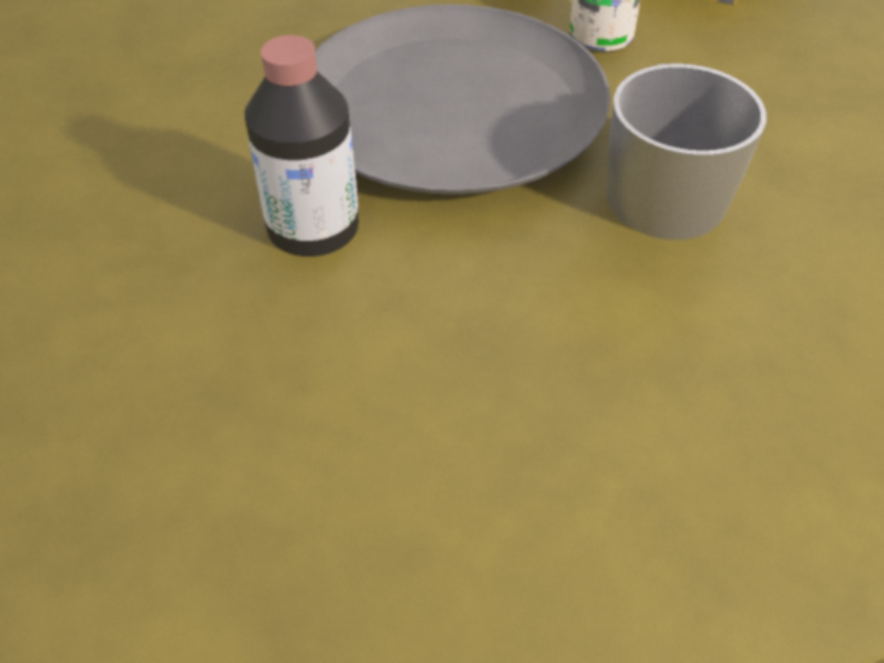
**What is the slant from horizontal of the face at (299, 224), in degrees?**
approx. 90 degrees

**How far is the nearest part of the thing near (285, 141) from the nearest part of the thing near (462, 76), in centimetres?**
approx. 1 centimetre

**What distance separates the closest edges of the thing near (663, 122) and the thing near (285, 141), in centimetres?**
approx. 16 centimetres

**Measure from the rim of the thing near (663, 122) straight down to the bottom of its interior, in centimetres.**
approx. 7 centimetres

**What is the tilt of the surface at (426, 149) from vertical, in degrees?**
approx. 90 degrees

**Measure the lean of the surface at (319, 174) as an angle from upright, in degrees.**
approx. 0 degrees

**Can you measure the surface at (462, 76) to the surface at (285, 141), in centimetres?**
approx. 24 centimetres

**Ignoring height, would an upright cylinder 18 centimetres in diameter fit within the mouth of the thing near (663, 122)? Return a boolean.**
false

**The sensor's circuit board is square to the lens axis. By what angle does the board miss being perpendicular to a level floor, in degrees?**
approx. 50 degrees

